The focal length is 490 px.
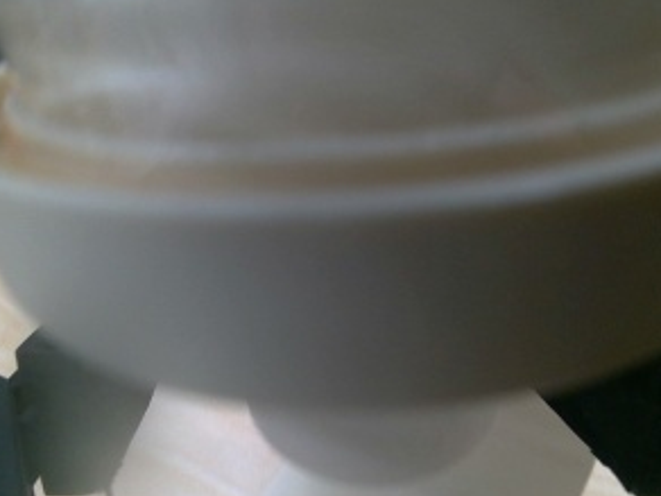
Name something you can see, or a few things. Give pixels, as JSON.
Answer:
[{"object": "white collar", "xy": [352, 284]}, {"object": "lowest cup", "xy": [372, 433]}]

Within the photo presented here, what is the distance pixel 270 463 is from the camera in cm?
21.5

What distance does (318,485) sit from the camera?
0.196m

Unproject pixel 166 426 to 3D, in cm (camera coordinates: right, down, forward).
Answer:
(-8.0, 8.7, 23.4)

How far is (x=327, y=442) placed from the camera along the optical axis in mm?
213

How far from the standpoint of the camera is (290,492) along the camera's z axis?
0.195 m

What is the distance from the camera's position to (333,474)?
19.9 centimetres

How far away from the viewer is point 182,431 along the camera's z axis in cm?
23.1

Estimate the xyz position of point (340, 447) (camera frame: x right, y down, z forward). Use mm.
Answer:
(4, 85, 210)

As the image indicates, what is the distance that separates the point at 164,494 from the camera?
20.4cm

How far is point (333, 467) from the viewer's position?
7.94 inches
